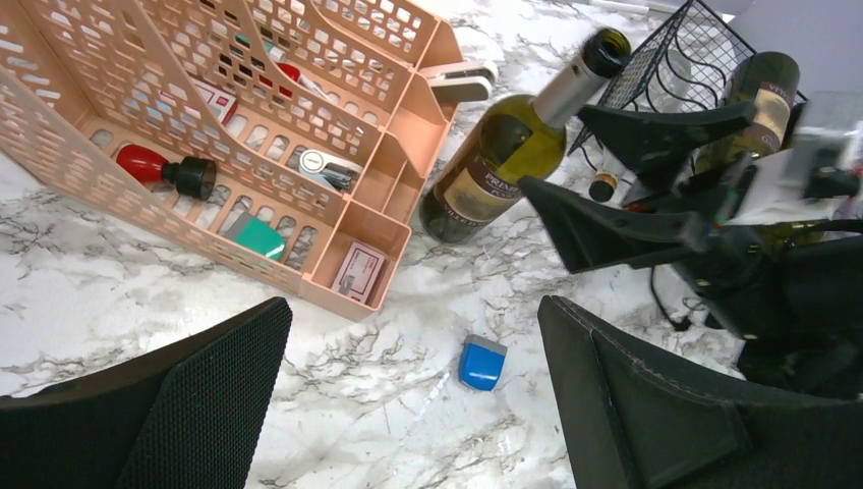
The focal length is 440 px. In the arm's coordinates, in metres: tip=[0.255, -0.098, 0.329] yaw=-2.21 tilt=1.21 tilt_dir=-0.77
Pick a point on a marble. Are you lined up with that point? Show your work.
Marble: at (376, 423)
Going straight down, the gripper lands at: (325, 364)
Error right in the picture ≈ 0.053 m
Error up in the picture ≈ -0.056 m
Picture right, in the arm's axes = (cos(yaw), sin(yaw)) = (cos(-2.21), sin(-2.21)) = (-0.597, -0.803)
Picture up, in the arm's axes = (-sin(yaw), cos(yaw)) = (0.803, -0.597)
Move = error right × picture right + error up × picture up = 0.053 × (-0.597, -0.803) + (-0.056) × (0.803, -0.597) = (-0.077, -0.009) m
Target = tip + move = (0.255, -0.098) + (-0.077, -0.009) = (0.178, -0.107) m
Distance to move = √((-0.077)² + (-0.009)²) = 0.078 m
Lined up (within 0.02 m)? 0.078 ≥ 0.02, so no
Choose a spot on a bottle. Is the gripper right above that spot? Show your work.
Bottle: at (513, 147)
Going straight down, the gripper lands at: (325, 364)
Error right in the picture ≈ 0.109 m
Error up in the picture ≈ 0.147 m
Picture right, in the arm's axes = (cos(yaw), sin(yaw)) = (cos(-2.21), sin(-2.21)) = (-0.597, -0.803)
Picture up, in the arm's axes = (-sin(yaw), cos(yaw)) = (0.803, -0.597)
Move = error right × picture right + error up × picture up = 0.109 × (-0.597, -0.803) + 0.147 × (0.803, -0.597) = (0.053, -0.175) m
Target = tip + move = (0.255, -0.098) + (0.053, -0.175) = (0.308, -0.273) m
Distance to move = √(0.053² + (-0.175)²) = 0.183 m
Lined up (within 0.02 m)? 0.183 ≥ 0.02, so no
